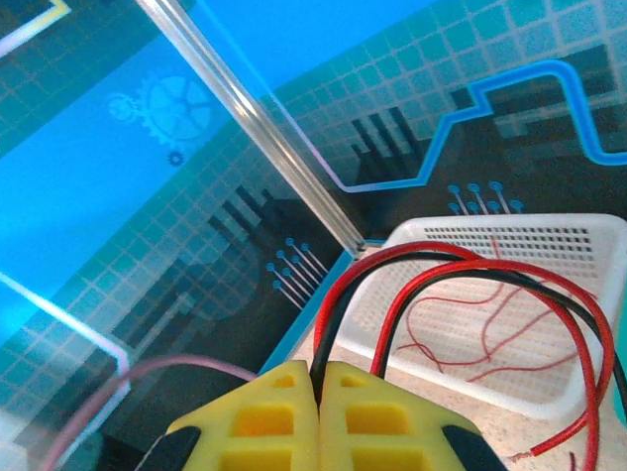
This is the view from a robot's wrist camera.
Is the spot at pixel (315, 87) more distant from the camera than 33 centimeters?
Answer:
Yes.
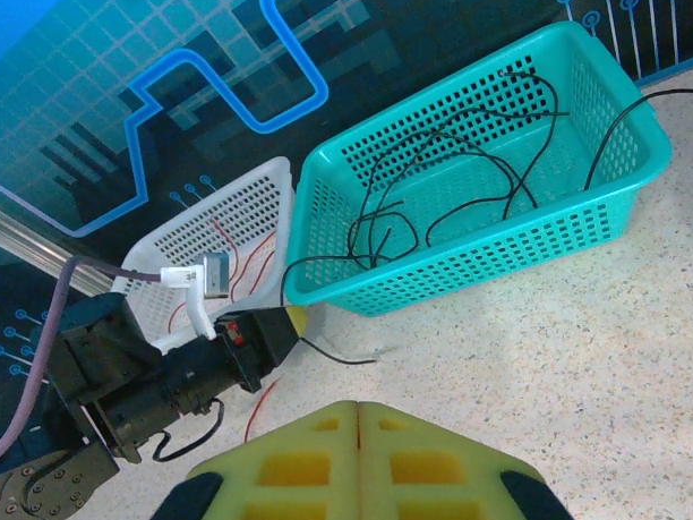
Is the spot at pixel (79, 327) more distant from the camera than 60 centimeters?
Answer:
No.
